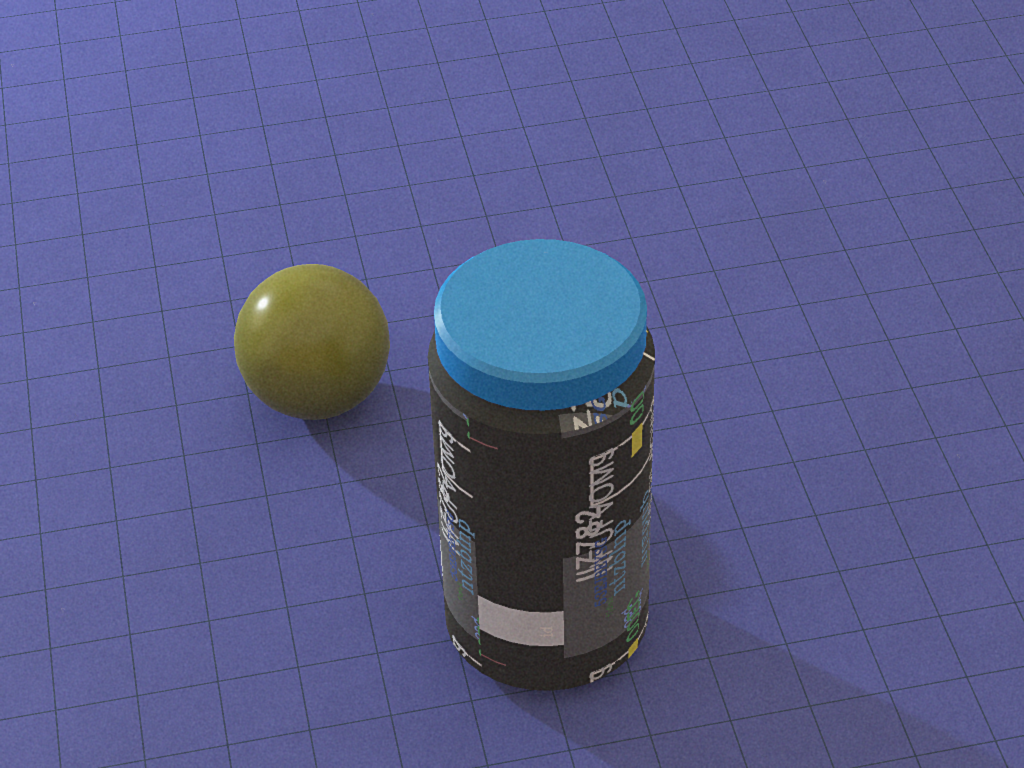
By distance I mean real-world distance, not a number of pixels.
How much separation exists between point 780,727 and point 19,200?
1.313 feet

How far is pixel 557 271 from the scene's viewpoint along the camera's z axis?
2.292 feet

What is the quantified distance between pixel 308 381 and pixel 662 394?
5.30 inches

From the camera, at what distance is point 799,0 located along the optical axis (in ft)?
3.434

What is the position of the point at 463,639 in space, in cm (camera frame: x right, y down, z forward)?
(-1.6, 8.4, 76.3)

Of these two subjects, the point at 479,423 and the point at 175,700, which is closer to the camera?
the point at 479,423

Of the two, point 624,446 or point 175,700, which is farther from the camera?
point 175,700

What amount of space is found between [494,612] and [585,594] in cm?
3.1

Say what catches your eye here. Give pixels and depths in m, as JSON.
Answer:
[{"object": "jar", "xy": [543, 461], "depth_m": 0.685}]

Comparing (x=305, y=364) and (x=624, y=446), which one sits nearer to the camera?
(x=624, y=446)

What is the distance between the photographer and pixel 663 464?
0.841 meters

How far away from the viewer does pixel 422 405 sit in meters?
0.866

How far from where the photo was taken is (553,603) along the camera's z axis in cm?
73.0

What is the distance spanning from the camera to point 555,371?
667 millimetres

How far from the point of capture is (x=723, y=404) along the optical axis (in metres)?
0.862

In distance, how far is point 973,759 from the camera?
744mm

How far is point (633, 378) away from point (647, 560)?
3.47 inches

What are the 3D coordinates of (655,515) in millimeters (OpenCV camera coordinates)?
(51, 46, 823)
